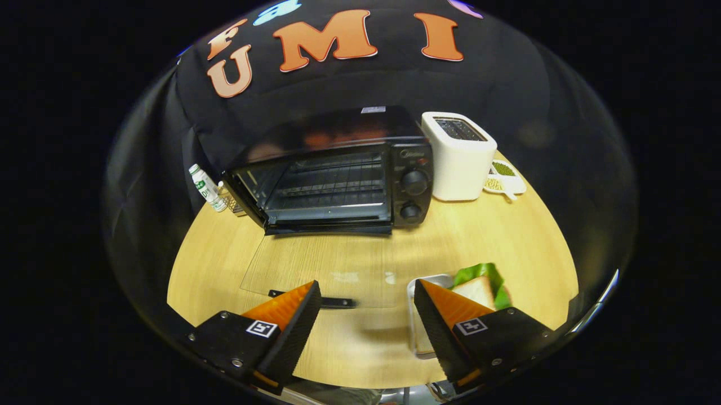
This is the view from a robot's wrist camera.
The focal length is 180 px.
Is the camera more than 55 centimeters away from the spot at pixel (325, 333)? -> nope
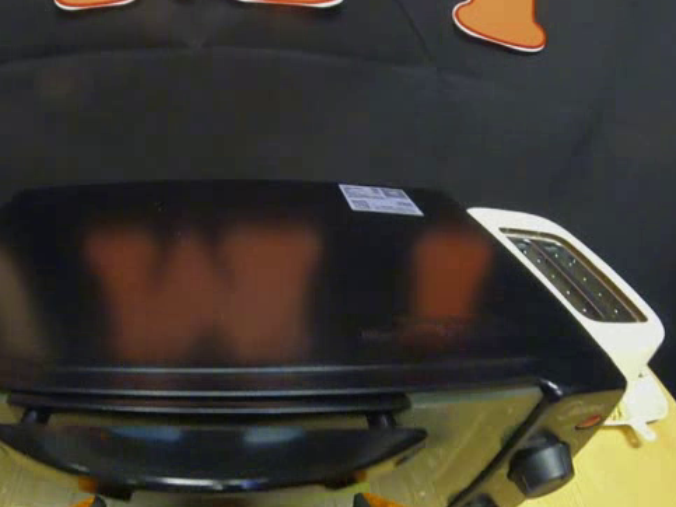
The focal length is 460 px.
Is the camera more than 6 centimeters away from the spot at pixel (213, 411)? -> yep
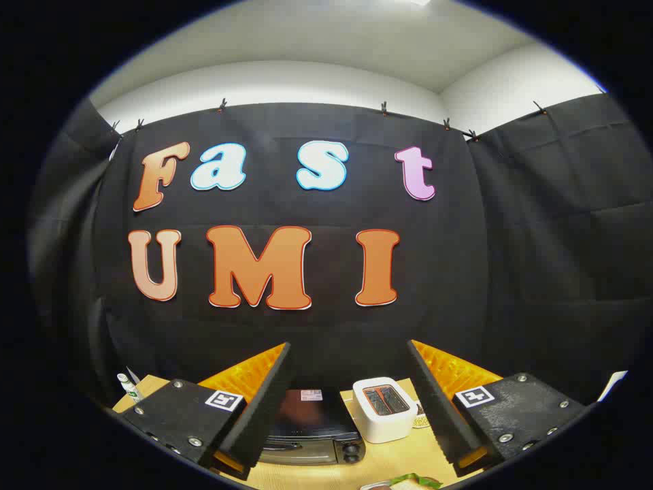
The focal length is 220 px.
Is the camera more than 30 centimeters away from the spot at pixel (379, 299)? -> yep
